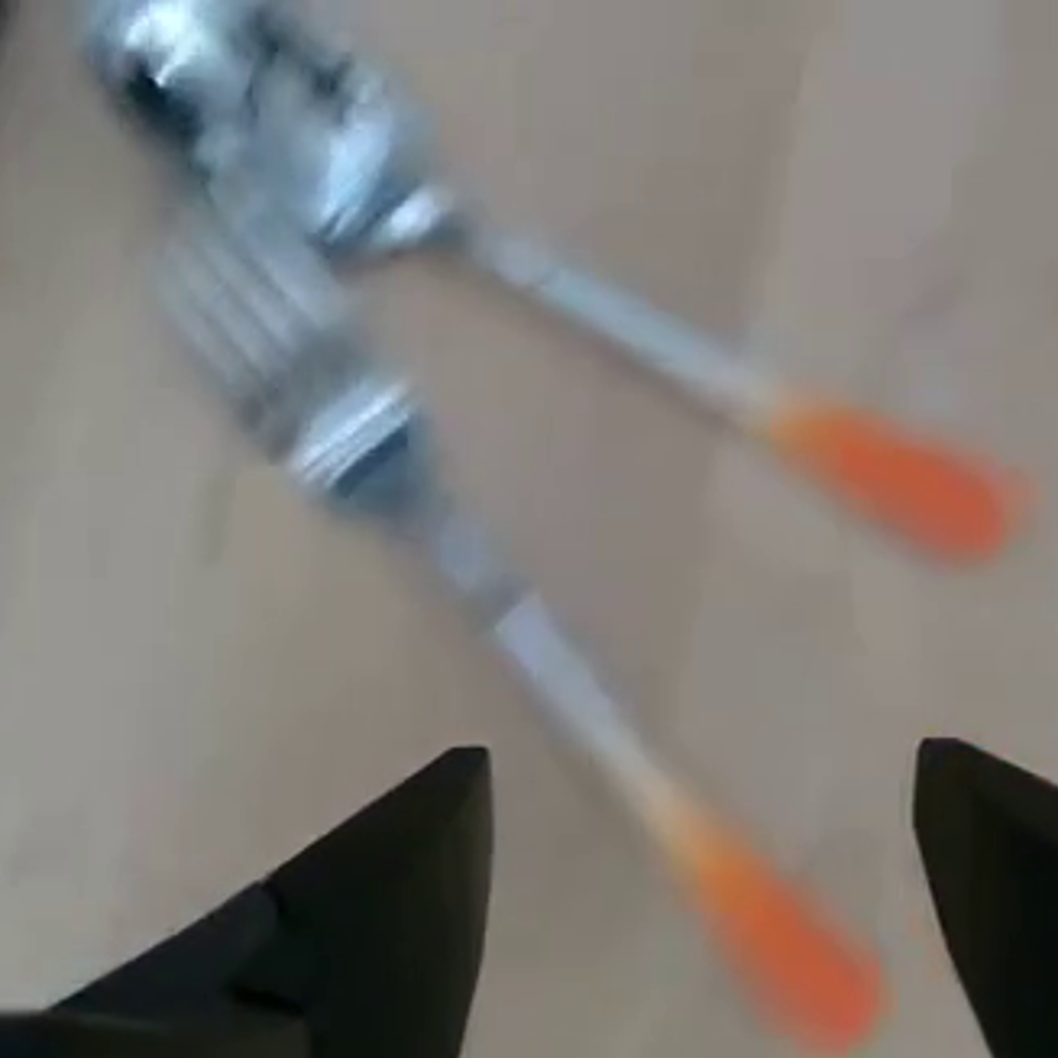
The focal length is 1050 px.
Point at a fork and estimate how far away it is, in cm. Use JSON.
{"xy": [253, 292], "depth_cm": 19.9}
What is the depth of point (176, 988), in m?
0.061
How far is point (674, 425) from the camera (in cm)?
21.1
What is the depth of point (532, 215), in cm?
21.0
